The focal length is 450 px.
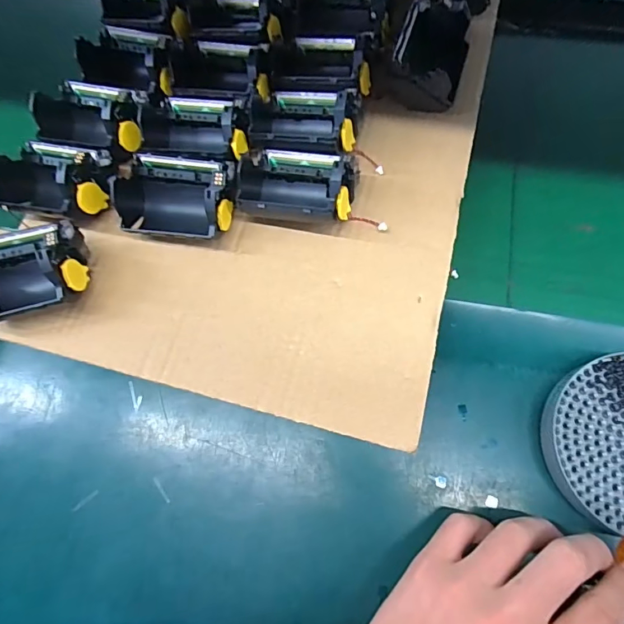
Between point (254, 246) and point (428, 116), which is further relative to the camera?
point (428, 116)

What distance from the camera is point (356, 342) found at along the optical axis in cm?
27.3

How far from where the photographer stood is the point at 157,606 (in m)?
0.286

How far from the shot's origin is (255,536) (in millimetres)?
291

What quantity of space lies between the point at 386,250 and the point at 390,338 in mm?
62

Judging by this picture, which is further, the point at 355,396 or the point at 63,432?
the point at 63,432

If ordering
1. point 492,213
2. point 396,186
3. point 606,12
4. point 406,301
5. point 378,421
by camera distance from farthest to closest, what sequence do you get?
point 606,12, point 492,213, point 396,186, point 406,301, point 378,421

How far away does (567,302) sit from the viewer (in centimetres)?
34.2

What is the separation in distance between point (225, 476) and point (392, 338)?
0.147m

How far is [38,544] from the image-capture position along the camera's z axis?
0.298 m

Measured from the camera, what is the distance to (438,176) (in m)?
0.317

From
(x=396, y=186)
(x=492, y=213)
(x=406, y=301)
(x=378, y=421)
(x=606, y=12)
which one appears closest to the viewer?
(x=378, y=421)

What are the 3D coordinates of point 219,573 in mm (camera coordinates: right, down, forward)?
(-60, 169, 288)

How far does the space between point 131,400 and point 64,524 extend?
0.089 m

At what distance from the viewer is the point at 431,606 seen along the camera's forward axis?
0.754 ft

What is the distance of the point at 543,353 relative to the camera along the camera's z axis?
0.312 metres

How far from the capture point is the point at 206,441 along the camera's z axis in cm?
30.9

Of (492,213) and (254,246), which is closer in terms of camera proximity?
(254,246)

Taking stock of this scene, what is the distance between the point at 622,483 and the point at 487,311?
0.437 ft

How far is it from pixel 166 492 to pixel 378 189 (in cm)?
25.5

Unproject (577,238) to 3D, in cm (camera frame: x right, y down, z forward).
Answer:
(21.5, -6.0, 36.0)

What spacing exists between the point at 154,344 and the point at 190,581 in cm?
15.6

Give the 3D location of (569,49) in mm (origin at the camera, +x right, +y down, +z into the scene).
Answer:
(243, -248, 420)
